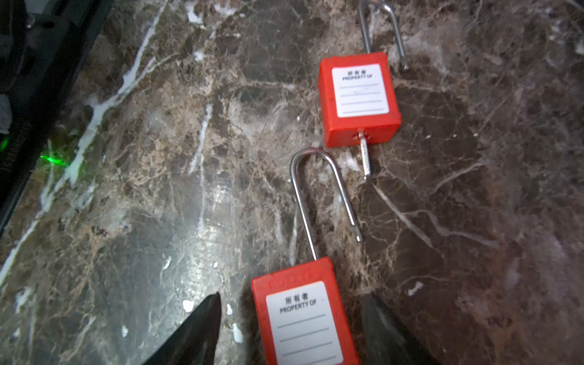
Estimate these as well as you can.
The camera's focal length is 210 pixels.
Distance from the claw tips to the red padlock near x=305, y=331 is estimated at 12 millimeters.
